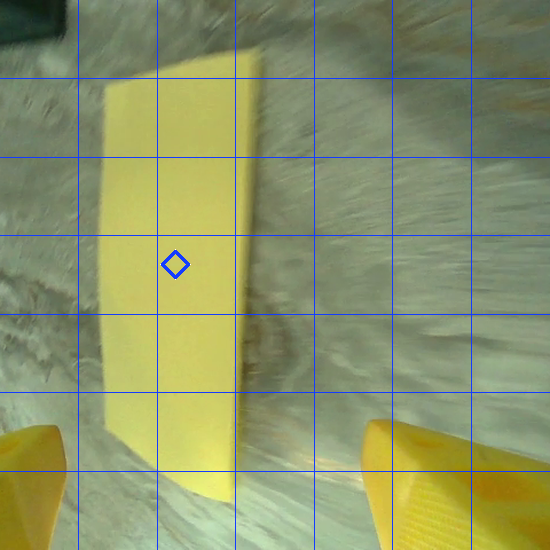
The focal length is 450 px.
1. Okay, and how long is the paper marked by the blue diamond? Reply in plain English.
The object referred to as the paper marked by the blue diamond is roughly 20.8 cm long.
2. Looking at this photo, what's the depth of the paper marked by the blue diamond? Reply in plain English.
The depth of the paper marked by the blue diamond is 21.9 cm.
